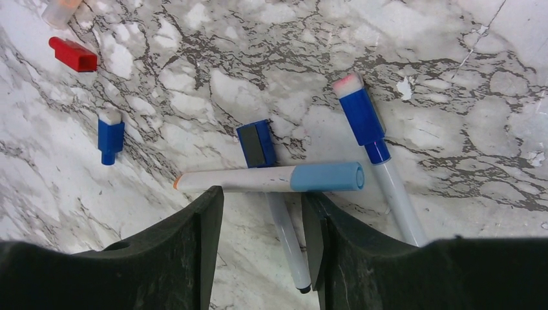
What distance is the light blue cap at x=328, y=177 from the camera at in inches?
The distance between the camera and the light blue cap at x=328, y=177 comes out to 4.7 inches.

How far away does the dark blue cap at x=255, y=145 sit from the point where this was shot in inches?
The distance between the lens and the dark blue cap at x=255, y=145 is 5.7 inches.

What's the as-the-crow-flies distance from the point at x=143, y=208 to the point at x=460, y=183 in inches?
From the point at x=143, y=208 to the point at x=460, y=183 it is 8.2 inches.

